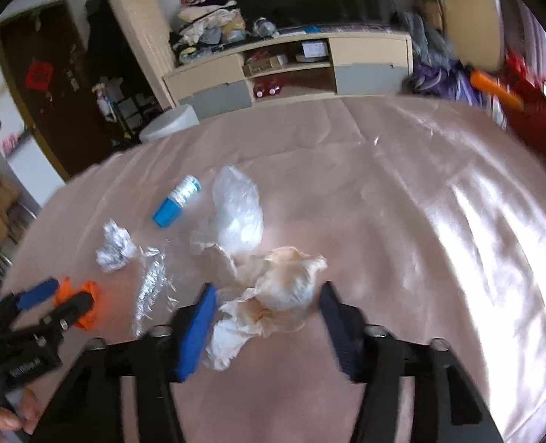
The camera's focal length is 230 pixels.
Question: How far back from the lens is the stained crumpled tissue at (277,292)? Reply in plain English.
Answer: The camera is 10.9 centimetres from the stained crumpled tissue at (277,292).

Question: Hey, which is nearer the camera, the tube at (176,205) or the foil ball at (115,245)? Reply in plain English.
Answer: Going with the foil ball.

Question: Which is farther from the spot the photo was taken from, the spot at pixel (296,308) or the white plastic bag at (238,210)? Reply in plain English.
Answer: That would be the white plastic bag at (238,210).

